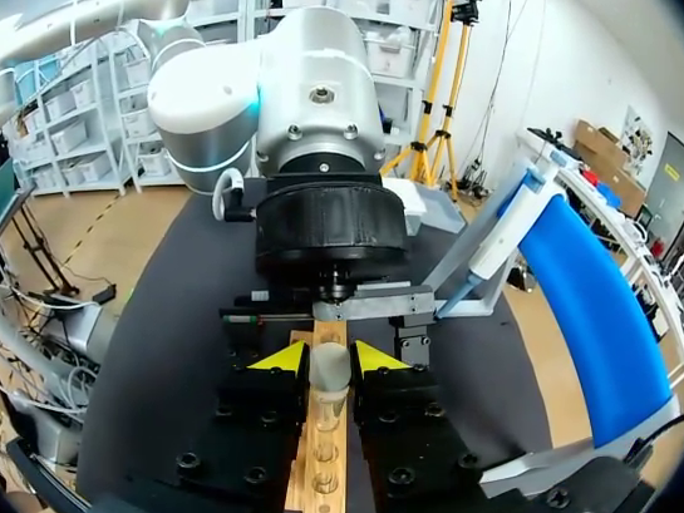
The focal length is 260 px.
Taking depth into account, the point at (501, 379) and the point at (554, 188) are 29 centimeters apart.
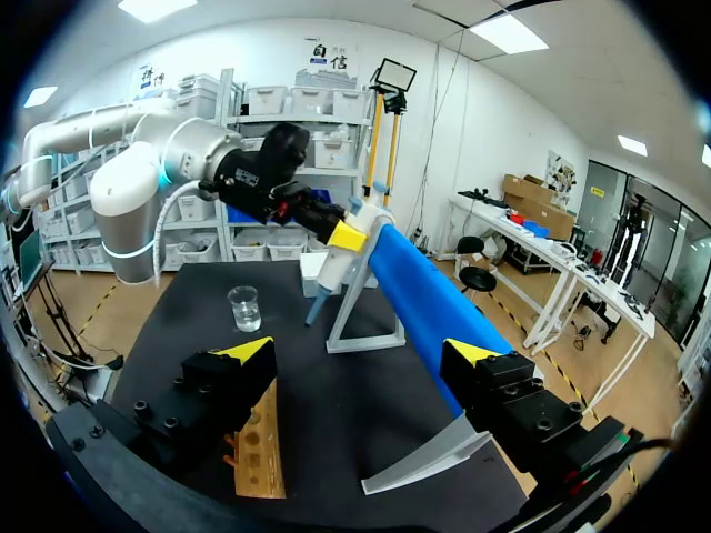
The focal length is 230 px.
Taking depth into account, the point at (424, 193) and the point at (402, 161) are 47 centimeters apart.
